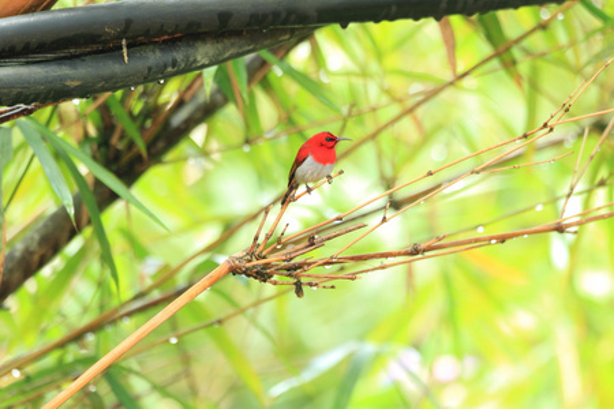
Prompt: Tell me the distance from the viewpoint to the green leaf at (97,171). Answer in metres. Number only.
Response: 1.20

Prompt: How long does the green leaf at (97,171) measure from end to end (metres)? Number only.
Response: 0.18

